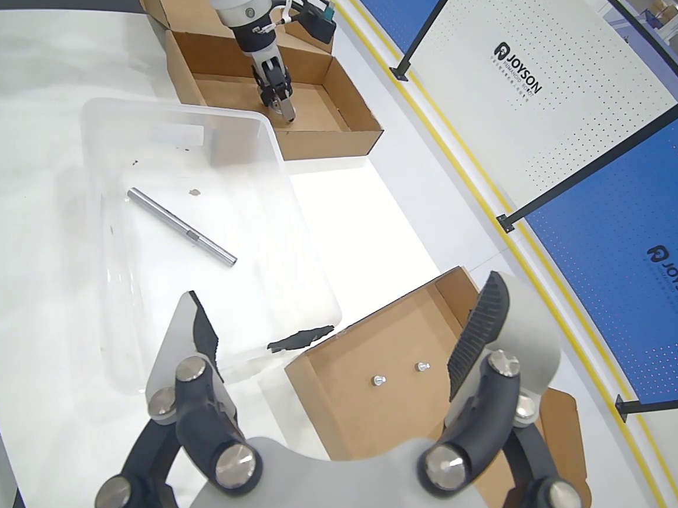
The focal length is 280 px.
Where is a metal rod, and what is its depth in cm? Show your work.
Pixel: (180, 226)
Endpoints: (128, 190), (234, 264)
Span in pixels = √((234 - 128)² + (264 - 190)²) = 129 px
Real span ≈ 15.4 cm
Depth = focal length · real span / span in pixels = 280 · 15.4 / 129 = 33.4 cm
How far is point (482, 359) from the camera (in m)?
0.079
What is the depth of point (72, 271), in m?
0.285
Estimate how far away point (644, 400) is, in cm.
146.7
